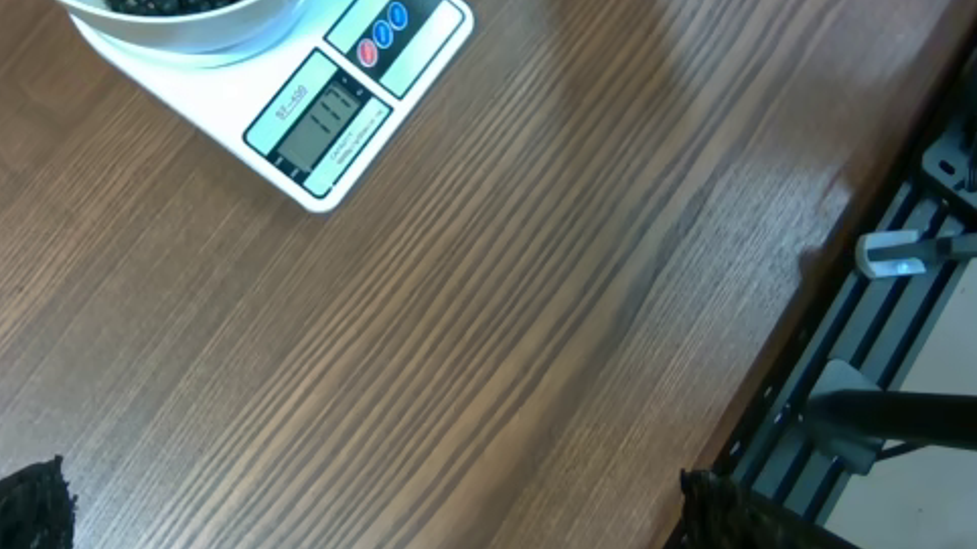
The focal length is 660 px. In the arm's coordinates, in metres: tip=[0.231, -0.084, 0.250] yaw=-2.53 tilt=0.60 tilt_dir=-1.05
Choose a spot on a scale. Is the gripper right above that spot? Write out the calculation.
Scale: pixel (305, 96)
Where the gripper would land: (356, 403)
Offset right in the picture ≈ -0.032 m
Offset up in the picture ≈ 0.164 m
Picture right, in the arm's axes = (cos(yaw), sin(yaw)) = (cos(-2.53), sin(-2.53)) = (-0.819, -0.574)
Picture up, in the arm's axes = (-sin(yaw), cos(yaw)) = (0.574, -0.819)
Move = offset right * picture right + offset up * picture up = -0.032 * (-0.819, -0.574) + 0.164 * (0.574, -0.819) = (0.120, -0.116) m
Target = tip + move = (0.231, -0.084) + (0.120, -0.116) = (0.351, -0.200) m
Distance to move = sqrt(0.120^2 + (-0.116)^2) = 0.167 m
Lined up (within 0.02 m)? 0.167 >= 0.02, so no
